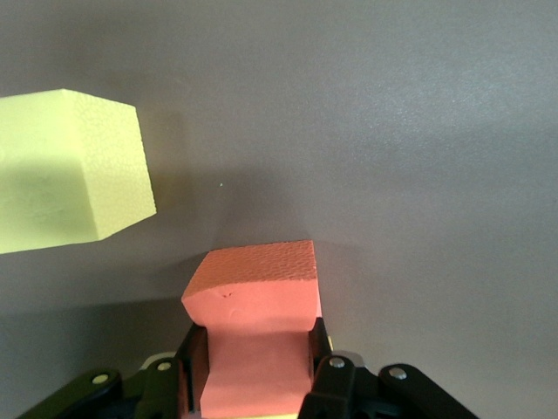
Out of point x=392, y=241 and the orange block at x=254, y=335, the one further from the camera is point x=392, y=241.
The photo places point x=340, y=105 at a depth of 182 mm.
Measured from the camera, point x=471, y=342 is 204 mm away.
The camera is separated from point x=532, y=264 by 194 mm.
